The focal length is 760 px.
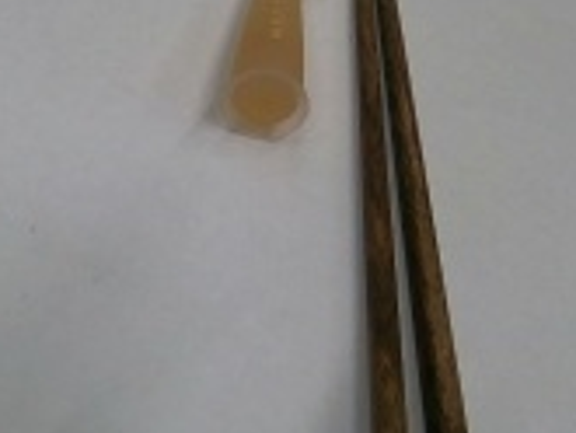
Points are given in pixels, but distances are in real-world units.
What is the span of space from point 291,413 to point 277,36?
96mm

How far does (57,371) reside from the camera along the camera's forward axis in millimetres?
136

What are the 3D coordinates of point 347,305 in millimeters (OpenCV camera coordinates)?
(12, 19, 165)

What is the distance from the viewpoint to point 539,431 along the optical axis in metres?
0.157

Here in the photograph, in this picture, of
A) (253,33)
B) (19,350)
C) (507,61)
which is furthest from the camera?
(507,61)

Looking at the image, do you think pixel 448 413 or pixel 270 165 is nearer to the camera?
pixel 448 413

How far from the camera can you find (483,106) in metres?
0.223

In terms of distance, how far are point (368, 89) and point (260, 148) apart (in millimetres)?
39

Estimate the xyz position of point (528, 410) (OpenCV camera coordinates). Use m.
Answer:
(0.047, 0.039, 0.159)

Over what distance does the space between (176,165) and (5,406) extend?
0.235ft

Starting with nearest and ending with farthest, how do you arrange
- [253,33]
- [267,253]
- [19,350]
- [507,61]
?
[19,350] → [267,253] → [253,33] → [507,61]

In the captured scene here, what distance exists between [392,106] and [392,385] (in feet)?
0.280

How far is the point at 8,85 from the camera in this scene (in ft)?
0.594

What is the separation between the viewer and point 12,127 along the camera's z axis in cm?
17.2

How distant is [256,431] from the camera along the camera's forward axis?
140 millimetres

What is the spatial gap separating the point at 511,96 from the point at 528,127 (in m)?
0.013

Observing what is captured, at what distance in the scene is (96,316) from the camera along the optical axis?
0.146m

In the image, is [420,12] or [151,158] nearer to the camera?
[151,158]

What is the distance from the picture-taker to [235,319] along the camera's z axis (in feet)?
0.508

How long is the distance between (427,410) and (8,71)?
126mm

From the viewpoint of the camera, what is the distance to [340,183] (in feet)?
0.618

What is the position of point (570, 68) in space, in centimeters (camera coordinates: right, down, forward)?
(8.4, -4.5, 24.6)
